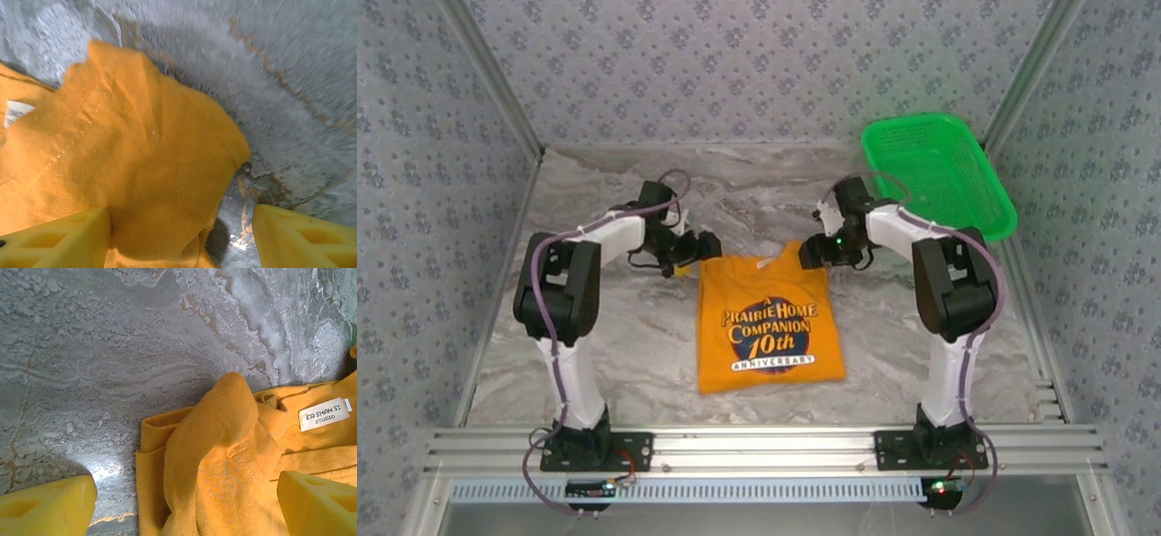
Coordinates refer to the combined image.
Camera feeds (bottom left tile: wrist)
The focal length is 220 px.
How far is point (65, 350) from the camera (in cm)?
7.2
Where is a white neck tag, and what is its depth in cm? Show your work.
Pixel: (325, 414)
Endpoints: (321, 403), (327, 424)
Size in pixels = √((327 - 321)² + (424 - 403)²) = 22 px
Real size ≈ 1.7 cm
Depth = focal length × real size / size in pixels = 220 × 1.7 / 22 = 17.0 cm
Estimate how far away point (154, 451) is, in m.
0.095
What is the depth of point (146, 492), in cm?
9.9
